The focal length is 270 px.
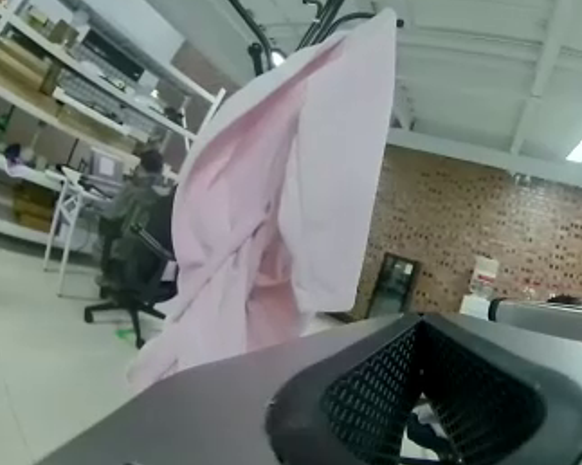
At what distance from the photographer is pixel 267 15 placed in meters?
2.423

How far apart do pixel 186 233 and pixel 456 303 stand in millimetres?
3047

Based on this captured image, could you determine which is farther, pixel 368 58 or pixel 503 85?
pixel 503 85

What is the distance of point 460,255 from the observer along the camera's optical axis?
8.730 ft

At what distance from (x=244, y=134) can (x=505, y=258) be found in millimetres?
3104

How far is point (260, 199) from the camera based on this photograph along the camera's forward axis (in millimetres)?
337

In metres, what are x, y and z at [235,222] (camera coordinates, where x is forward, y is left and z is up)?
(0.339, 0.064, 0.011)

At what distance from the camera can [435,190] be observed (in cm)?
291.9

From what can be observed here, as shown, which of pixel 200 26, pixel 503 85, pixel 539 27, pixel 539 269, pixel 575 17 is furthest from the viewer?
pixel 200 26

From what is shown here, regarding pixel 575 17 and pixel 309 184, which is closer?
pixel 309 184

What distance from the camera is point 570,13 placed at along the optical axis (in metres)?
0.607

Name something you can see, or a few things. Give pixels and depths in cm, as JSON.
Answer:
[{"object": "garment", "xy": [287, 209], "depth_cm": 26.3}]

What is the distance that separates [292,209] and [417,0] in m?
2.103

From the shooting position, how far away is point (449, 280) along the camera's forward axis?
2696 mm

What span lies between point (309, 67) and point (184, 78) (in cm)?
262.6

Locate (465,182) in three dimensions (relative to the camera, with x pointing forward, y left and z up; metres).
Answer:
(2.714, -2.012, 0.529)

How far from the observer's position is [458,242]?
8.812 ft

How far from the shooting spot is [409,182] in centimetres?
311.7
